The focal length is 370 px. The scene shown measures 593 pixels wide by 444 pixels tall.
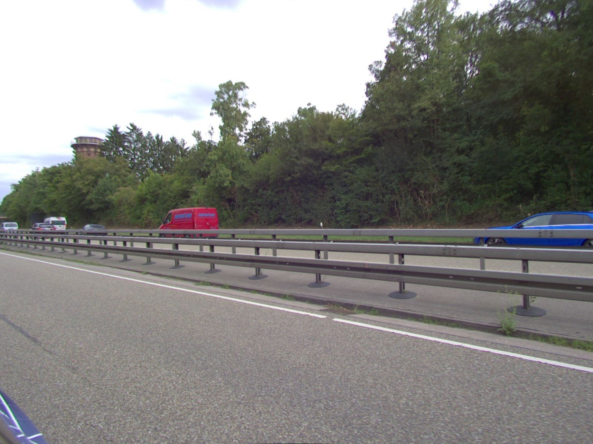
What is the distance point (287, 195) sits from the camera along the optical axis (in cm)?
3173

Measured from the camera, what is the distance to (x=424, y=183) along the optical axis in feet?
78.0

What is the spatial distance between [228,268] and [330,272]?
4768mm

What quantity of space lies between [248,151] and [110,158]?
134 feet

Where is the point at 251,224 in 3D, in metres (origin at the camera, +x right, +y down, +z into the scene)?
(-4.30, 0.22, 35.67)

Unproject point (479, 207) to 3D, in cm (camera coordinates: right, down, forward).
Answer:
(1089, -86, 2205)

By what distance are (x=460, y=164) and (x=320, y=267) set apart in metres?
23.3

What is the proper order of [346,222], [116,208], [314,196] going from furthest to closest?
[116,208], [314,196], [346,222]

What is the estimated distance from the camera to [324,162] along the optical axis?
102 ft

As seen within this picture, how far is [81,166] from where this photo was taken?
69.9 metres

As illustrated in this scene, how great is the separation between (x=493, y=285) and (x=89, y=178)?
7003cm

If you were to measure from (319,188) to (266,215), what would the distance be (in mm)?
6159

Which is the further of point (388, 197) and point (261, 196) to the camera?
point (261, 196)

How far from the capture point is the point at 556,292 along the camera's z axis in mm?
4952

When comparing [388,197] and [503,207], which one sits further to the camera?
[388,197]

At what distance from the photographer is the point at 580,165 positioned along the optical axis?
1938 cm

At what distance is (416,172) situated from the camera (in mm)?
24161

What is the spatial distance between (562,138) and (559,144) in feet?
1.79

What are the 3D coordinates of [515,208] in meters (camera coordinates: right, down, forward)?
(13.03, -0.81, 21.93)

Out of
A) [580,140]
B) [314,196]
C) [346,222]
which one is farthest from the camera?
[314,196]

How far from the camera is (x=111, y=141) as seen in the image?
71.9 metres

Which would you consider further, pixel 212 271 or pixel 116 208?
pixel 116 208

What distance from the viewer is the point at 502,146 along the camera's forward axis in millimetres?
21839
